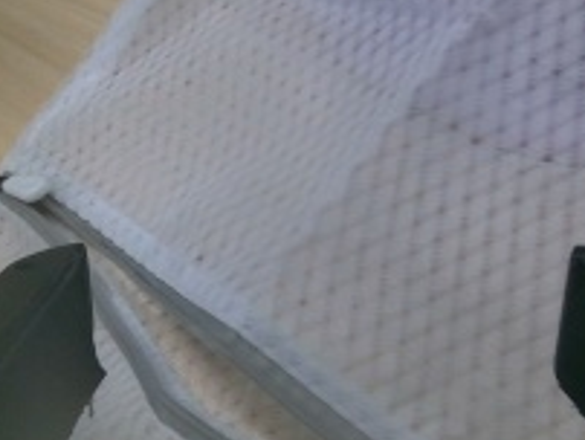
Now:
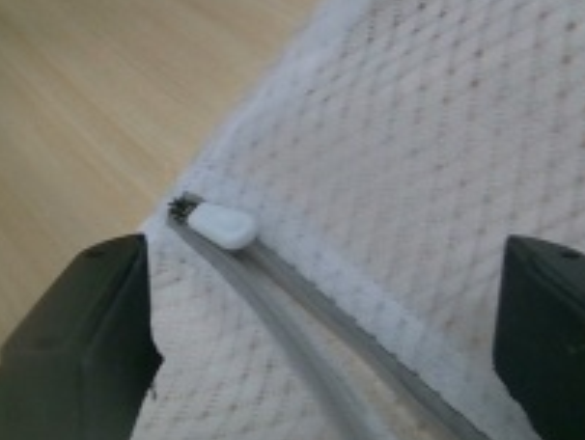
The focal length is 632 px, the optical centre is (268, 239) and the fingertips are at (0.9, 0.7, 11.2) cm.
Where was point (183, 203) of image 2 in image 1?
[1, 177]
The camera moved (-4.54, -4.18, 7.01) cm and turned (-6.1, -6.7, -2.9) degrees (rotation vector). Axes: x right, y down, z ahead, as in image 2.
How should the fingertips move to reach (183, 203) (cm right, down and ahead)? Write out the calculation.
Match in image 1: (1, 177)
Lens distortion: small
With the camera's turn undone = (1, 177) rotated by (6.1, 6.7, 2.9) degrees = (86, 101)
Parallax in y = 101 − 203 = -102 px
Pixels from centre = 101 − 239 = -138 px
Depth = (focal length × move down − pixels from centre × move ahead) / parallax = (632 × (-4.18) − (-138) × 7.01) / (-102) = (-2641.76 − (-967.38)) / (-102) = -1674.38 / (-102) = 16.4 cm
Right of the camera = (x − centre x) × depth / focal length = (183 − 268) × 16.4 / 632 = -2.2 cm
Down from the camera = (y − centre y) × depth / focal length = (203 − 239) × 16.4 / 632 = -0.9 cm
From the fingertips = (right, down, depth) − fingertips = (-2.2, -0.9, 16.4) − (0.9, 0.7, 11.2) = (-3.1, -1.6, 5.2) cm
Between the fingers? no
